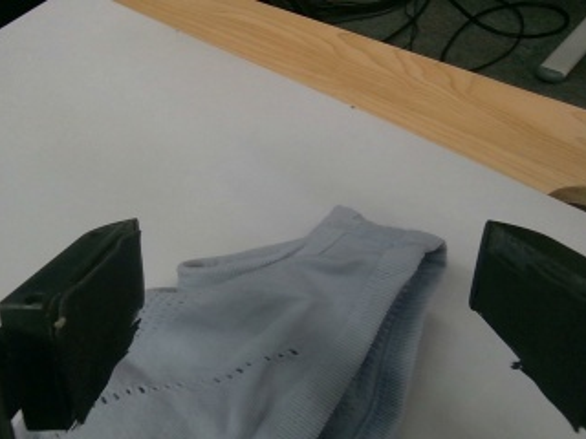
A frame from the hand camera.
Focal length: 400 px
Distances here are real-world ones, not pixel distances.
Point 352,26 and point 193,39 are 120 cm apart.
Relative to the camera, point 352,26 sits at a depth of 140 cm.
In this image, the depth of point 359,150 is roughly 26 cm.
